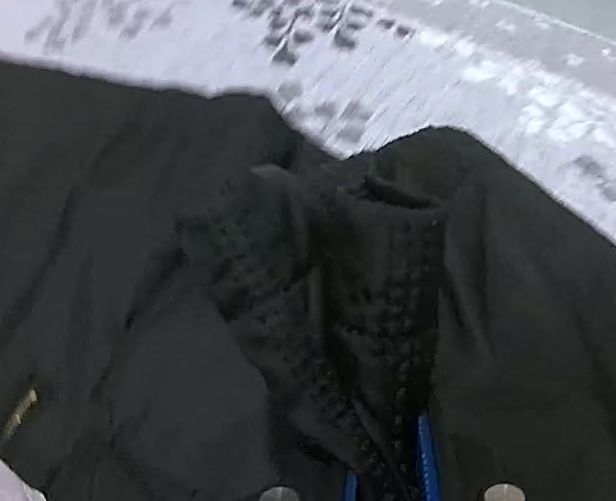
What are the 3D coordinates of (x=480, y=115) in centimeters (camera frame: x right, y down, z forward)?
(13.0, -10.5, 37.0)

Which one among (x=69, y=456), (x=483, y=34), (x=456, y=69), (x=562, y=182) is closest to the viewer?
(x=69, y=456)

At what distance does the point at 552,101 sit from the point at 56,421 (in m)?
0.420

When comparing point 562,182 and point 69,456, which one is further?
point 562,182

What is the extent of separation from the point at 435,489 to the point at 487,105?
14.22 inches

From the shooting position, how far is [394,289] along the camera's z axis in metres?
0.101

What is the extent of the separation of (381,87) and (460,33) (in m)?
0.149

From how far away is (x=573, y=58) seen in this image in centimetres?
45.3

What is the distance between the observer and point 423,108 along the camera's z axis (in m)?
0.371

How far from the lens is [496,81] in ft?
1.325

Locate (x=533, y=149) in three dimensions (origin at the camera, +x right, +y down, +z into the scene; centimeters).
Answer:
(16.3, -7.6, 34.7)

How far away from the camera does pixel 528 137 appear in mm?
356

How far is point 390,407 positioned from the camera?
0.102m

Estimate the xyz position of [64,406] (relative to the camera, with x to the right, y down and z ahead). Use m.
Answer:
(-0.097, 0.059, 0.178)

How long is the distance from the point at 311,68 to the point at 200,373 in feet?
0.941

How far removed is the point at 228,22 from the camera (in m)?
0.438

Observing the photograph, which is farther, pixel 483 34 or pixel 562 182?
pixel 483 34

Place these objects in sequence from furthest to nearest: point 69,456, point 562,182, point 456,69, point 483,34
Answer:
point 483,34, point 456,69, point 562,182, point 69,456

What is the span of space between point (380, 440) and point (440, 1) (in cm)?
52.8

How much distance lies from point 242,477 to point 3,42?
1.629 ft

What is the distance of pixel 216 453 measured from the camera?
0.166 metres

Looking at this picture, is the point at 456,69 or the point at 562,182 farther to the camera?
the point at 456,69

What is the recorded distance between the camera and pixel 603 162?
34.1cm
